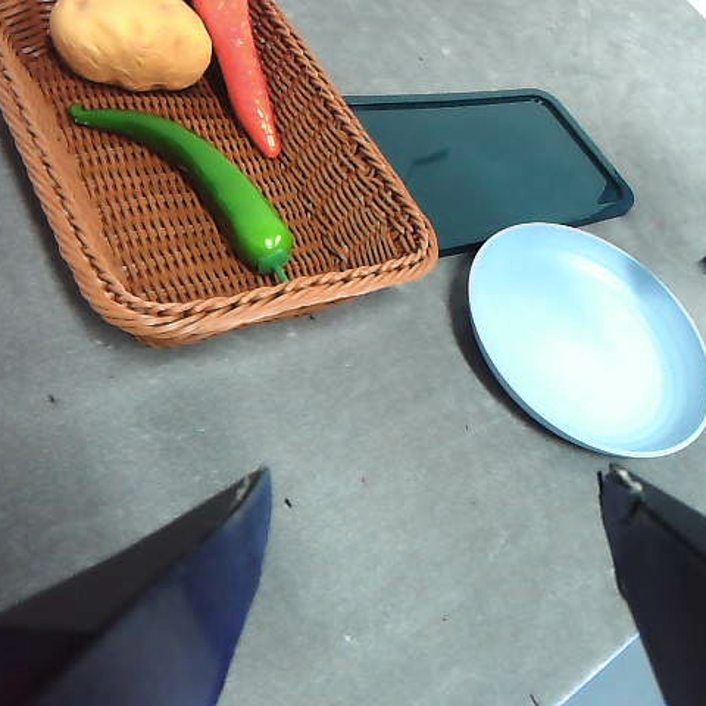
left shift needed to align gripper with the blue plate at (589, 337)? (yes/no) no
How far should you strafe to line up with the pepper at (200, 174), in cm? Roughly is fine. 14 cm to the left
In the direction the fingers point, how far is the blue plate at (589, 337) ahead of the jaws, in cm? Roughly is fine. 35 cm
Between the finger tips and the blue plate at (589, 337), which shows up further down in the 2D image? the finger tips
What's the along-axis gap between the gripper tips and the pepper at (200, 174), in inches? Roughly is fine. 11 in
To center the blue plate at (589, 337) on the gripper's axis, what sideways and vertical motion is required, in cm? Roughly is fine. 11 cm to the right, then 9 cm down
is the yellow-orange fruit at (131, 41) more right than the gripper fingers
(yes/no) no
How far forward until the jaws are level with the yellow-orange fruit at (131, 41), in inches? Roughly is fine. 13 in
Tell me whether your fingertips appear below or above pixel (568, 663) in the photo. above
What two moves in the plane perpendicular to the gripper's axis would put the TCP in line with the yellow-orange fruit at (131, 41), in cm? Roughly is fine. 18 cm to the left, then 11 cm up
